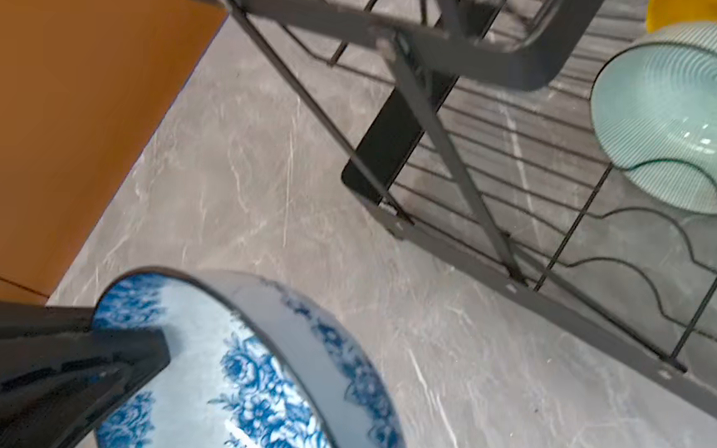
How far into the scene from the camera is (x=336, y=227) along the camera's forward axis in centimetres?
49.7

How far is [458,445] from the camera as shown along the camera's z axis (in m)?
0.36

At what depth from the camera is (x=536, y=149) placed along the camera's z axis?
0.43 metres

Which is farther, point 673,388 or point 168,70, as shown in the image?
point 168,70

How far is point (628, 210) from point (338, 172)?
254 mm

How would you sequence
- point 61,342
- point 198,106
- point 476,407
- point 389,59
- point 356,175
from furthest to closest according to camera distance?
point 198,106
point 356,175
point 476,407
point 389,59
point 61,342

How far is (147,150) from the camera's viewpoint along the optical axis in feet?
2.26

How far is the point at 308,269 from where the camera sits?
1.618ft

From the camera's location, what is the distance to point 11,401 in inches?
6.75

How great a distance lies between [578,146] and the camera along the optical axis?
411 millimetres

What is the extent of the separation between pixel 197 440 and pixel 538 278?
0.862ft

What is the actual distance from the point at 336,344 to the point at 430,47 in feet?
0.30

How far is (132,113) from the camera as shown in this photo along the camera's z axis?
72.3 centimetres

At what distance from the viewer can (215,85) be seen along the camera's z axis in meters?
0.67

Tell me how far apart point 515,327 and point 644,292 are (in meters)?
0.09

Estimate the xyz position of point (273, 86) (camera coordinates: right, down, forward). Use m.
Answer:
(-0.087, -0.132, 0.623)

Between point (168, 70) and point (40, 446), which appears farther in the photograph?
point (168, 70)

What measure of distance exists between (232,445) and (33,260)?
599 mm

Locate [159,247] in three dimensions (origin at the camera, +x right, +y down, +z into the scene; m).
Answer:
(-0.207, 0.026, 0.608)

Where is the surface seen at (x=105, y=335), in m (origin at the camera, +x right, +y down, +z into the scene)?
(-0.076, 0.032, 0.173)

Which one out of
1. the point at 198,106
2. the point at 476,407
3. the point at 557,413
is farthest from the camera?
the point at 198,106

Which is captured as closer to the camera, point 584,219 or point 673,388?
point 673,388
